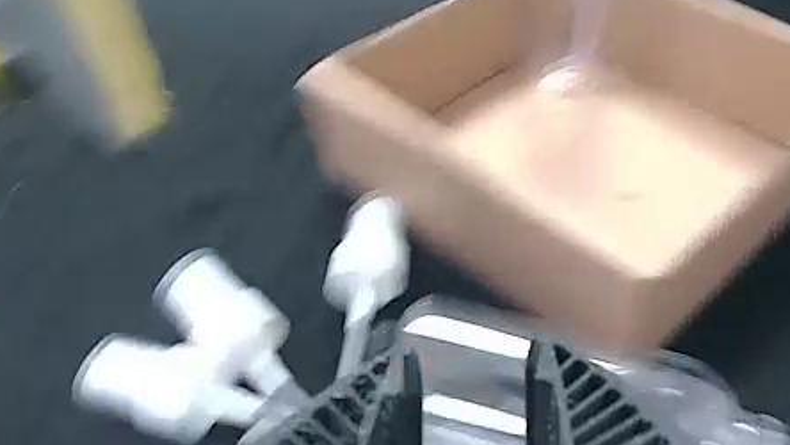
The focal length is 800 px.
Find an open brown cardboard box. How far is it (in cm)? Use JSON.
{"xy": [506, 212], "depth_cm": 26.3}
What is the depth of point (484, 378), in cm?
25.0
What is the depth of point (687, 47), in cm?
35.5
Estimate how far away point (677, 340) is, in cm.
27.4
